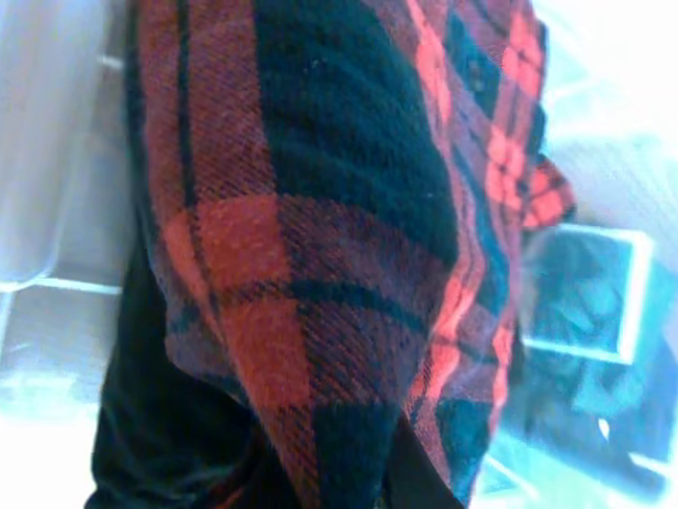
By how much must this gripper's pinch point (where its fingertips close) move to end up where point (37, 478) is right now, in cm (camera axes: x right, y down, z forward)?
(-13.6, 6.9, 11.1)

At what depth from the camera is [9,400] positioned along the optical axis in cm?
19.7

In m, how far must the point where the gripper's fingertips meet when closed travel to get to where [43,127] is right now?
0.185

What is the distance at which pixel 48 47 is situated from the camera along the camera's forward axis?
19.5cm

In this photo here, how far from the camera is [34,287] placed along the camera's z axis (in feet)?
0.655

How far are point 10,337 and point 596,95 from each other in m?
0.510

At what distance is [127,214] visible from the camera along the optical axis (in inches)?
8.62

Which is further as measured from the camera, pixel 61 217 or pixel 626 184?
pixel 626 184

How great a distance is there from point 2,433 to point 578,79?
1.653 feet

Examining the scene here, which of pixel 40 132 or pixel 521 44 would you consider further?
pixel 521 44

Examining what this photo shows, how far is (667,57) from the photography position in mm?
519

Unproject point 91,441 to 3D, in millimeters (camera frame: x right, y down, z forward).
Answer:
(-120, 90, 217)

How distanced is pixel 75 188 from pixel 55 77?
4.9 cm

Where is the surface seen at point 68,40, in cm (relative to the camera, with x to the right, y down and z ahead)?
(-11.9, -9.4, 19.8)

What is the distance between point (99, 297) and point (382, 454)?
7.37 inches

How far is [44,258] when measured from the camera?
201mm

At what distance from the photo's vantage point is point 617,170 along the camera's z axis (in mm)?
487

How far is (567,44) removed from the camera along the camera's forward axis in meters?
0.415

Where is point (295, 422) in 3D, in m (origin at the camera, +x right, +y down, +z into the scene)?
(-0.007, 0.026, 0.072)

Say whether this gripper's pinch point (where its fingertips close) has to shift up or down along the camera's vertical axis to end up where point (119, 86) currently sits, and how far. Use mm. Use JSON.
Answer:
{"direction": "up", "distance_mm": 112}

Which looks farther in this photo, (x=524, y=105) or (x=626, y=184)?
(x=626, y=184)

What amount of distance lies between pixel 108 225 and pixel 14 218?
0.121ft

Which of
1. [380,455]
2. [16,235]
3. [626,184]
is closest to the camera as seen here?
[380,455]

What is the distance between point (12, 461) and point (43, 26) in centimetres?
19.2

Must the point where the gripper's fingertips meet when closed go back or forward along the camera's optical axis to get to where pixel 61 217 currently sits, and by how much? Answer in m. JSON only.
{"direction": "forward", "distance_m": 0.108}

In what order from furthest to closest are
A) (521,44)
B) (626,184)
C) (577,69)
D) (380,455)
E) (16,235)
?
1. (626,184)
2. (577,69)
3. (521,44)
4. (16,235)
5. (380,455)

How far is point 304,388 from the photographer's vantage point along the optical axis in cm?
7.5
